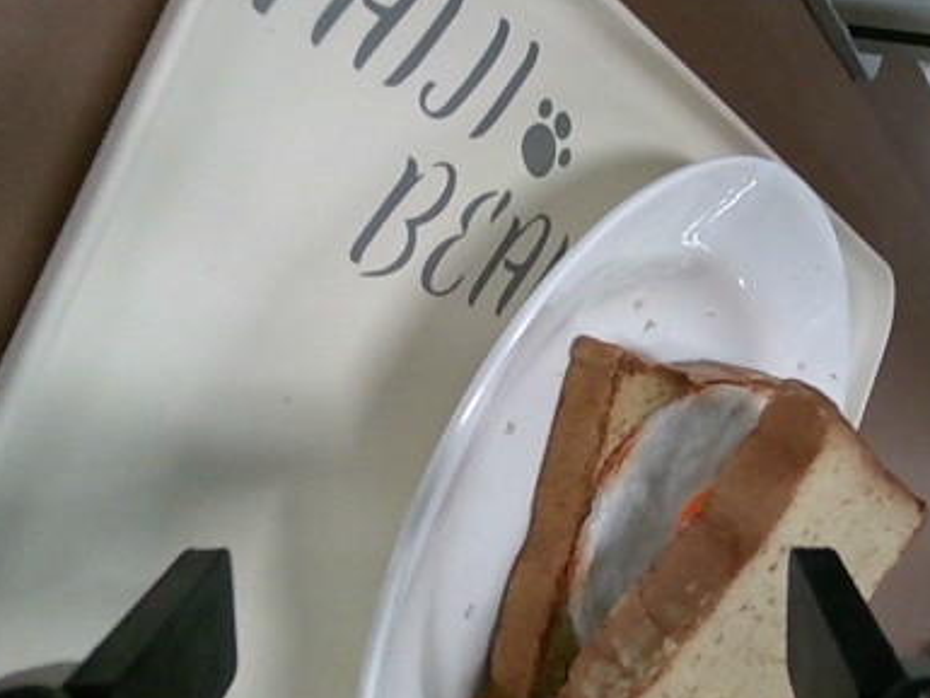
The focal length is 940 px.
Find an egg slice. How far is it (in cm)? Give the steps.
Location: (658, 474)
Opposite edges: (569, 601), (731, 385)
Size in pixels = √((731 − 569)² + (601 − 385)²) = 270 px
Physical size ≈ 7.6 cm
Depth = focal length × physical size / size in pixels = 940 × 7.6 / 270 = 26.5 cm
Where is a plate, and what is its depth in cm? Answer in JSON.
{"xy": [718, 264], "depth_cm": 30.1}
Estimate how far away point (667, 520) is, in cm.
26.2
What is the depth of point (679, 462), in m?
0.269
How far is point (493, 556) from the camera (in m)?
0.266
